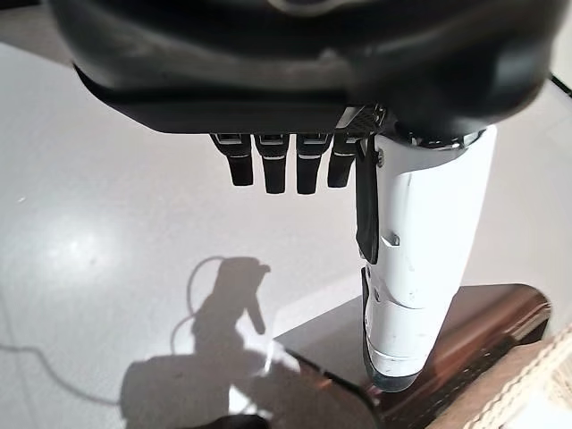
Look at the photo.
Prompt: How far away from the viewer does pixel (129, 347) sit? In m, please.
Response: Roughly 0.547 m.

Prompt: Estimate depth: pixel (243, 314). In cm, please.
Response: 61.1 cm from the camera.

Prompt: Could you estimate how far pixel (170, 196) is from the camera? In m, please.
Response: Roughly 0.687 m.

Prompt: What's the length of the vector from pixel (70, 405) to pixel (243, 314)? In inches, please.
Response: roughly 12.8 in

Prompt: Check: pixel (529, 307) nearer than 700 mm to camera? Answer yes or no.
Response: yes

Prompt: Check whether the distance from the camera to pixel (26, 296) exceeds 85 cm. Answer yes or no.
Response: no

